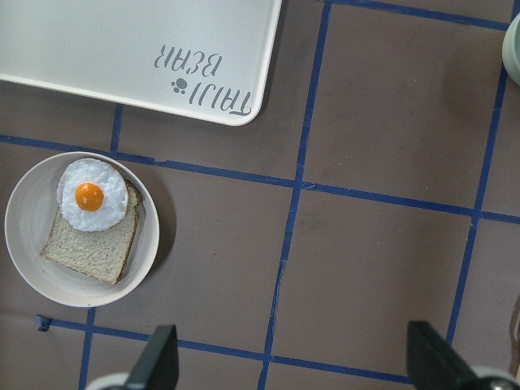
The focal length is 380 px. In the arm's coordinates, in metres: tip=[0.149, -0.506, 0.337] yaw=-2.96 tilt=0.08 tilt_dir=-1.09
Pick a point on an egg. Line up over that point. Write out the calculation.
Egg: at (91, 194)
Going straight down, the gripper lands at: (278, 234)
Offset right in the picture ≈ -0.228 m
Offset up in the picture ≈ 0.058 m
Picture right, in the arm's axes = (cos(yaw), sin(yaw)) = (cos(-2.96), sin(-2.96)) = (-0.984, -0.181)
Picture up, in the arm's axes = (-sin(yaw), cos(yaw)) = (0.181, -0.984)
Move = offset right × picture right + offset up × picture up = -0.228 × (-0.984, -0.181) + 0.058 × (0.181, -0.984) = (0.235, -0.016) m
Target = tip + move = (0.149, -0.506) + (0.235, -0.016) = (0.384, -0.522) m
Distance to move = √(0.235² + (-0.016)²) = 0.236 m
Lined up to begin with (within 0.02 m)? 0.236 ≥ 0.02, so no
